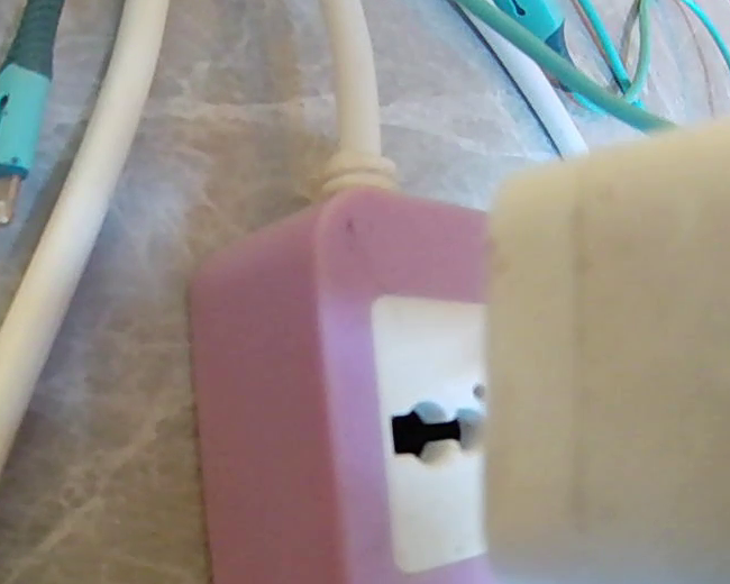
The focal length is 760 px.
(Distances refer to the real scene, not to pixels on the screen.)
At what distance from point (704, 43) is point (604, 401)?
0.988 ft

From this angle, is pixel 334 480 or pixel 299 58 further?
pixel 299 58

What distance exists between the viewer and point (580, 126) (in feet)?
0.632

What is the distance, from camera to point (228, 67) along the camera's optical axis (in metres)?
0.122

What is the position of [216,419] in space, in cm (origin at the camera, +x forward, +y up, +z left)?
(9.9, -1.7, 2.0)

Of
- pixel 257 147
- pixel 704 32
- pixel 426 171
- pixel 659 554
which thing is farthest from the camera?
pixel 704 32

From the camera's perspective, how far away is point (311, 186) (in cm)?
12.8

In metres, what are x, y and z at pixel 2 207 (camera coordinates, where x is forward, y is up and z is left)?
(0.090, 0.012, 0.047)

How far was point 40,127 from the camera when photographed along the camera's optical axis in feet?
0.323

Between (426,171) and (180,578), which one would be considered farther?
(426,171)

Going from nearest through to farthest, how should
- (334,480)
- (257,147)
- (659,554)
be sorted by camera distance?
(659,554) → (334,480) → (257,147)

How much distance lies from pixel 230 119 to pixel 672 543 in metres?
0.101

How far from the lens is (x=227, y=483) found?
0.316ft

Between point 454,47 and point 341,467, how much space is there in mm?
112

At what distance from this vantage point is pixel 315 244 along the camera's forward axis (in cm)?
8.8

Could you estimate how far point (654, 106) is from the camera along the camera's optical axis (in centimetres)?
23.2

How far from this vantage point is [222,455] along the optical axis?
0.097m

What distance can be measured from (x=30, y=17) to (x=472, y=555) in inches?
3.65

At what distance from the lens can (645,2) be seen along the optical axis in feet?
0.799

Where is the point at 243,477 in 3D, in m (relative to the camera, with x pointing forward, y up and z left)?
(0.094, -0.024, 0.016)

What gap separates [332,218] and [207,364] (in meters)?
0.028

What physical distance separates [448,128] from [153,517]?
0.099 meters

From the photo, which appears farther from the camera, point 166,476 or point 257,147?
point 257,147
